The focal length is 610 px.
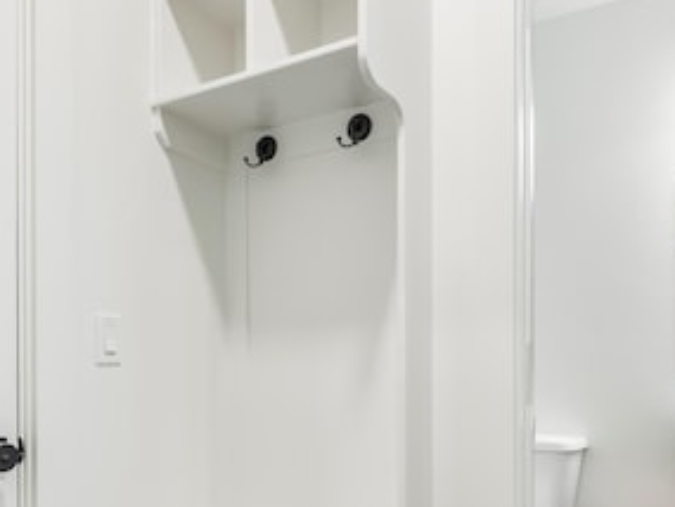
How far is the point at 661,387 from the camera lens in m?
2.62

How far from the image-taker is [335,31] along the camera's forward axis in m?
1.73

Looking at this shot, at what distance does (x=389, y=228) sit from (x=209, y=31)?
2.55 feet

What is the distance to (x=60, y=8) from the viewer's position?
141 centimetres

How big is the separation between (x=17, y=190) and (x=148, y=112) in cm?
40

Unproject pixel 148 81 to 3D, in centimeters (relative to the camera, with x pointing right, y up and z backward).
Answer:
(-47, 42, -161)

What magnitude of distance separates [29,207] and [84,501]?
65cm

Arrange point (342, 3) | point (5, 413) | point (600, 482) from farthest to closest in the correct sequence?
point (600, 482), point (342, 3), point (5, 413)

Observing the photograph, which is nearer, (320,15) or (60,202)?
(60,202)

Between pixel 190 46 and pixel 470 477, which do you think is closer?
pixel 470 477

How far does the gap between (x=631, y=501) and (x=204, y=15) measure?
256 centimetres

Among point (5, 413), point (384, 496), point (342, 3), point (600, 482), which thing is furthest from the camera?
point (600, 482)

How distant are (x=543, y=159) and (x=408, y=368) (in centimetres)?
201

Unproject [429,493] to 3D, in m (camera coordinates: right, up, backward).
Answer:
(0.22, -0.58, -1.41)

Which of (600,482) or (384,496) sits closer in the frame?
(384,496)

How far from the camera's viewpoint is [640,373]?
267 cm

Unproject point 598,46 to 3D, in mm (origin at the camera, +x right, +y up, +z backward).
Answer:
(1215, 940, -2966)

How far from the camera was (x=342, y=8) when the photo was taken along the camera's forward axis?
5.67ft

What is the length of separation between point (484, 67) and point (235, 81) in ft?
1.89

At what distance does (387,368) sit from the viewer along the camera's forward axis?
4.96 feet

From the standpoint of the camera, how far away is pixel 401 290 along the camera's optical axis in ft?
4.43

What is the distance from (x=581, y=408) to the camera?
9.11 ft

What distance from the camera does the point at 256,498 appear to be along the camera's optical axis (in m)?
1.63
